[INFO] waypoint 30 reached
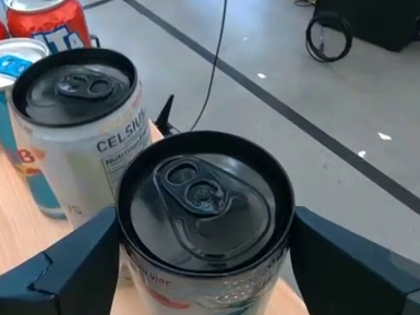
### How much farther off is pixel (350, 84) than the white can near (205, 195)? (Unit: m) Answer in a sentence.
The depth of pixel (350, 84) exceeds that of the white can near (205, 195) by 1.948 m.

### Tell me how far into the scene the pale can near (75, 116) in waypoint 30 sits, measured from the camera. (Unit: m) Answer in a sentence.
The image puts the pale can near (75, 116) in waypoint 30 at a depth of 0.140 m.

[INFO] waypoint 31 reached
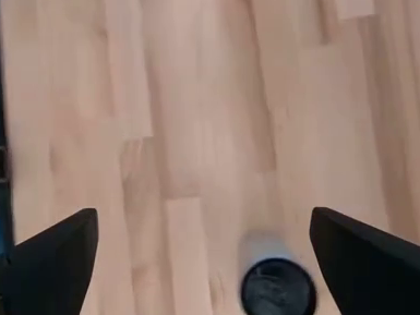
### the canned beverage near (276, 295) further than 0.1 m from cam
yes

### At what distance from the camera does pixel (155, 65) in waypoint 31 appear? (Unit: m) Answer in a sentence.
Measured from the camera, pixel (155, 65) in waypoint 31 is 0.433 m away.

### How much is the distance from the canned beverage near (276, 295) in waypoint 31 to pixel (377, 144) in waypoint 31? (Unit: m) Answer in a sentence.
Measured point to point, the canned beverage near (276, 295) in waypoint 31 and pixel (377, 144) in waypoint 31 are 0.235 m apart.

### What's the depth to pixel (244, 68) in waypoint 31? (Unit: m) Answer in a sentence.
Looking through the camera, pixel (244, 68) in waypoint 31 is about 0.426 m away.

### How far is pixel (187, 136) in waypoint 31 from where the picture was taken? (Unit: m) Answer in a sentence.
Looking through the camera, pixel (187, 136) in waypoint 31 is about 0.424 m away.

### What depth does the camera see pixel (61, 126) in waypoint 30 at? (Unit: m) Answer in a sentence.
Along the camera's viewing axis, pixel (61, 126) in waypoint 30 is 0.135 m out.

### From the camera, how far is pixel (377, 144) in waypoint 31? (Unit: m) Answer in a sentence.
The distance between the lens and pixel (377, 144) in waypoint 31 is 0.410 m.

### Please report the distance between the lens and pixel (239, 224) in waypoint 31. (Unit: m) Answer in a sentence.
The image puts pixel (239, 224) in waypoint 31 at a depth of 0.412 m.

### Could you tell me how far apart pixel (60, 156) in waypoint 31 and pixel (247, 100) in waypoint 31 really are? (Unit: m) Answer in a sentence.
The real-world distance between pixel (60, 156) in waypoint 31 and pixel (247, 100) in waypoint 31 is approximately 0.241 m.

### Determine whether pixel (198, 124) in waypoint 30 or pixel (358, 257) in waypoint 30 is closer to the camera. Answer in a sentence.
From the camera's viewpoint, the closer of pixel (198, 124) in waypoint 30 and pixel (358, 257) in waypoint 30 is pixel (358, 257) in waypoint 30.

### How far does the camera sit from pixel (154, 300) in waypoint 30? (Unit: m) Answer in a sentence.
The range from the camera to pixel (154, 300) in waypoint 30 is 0.110 m.

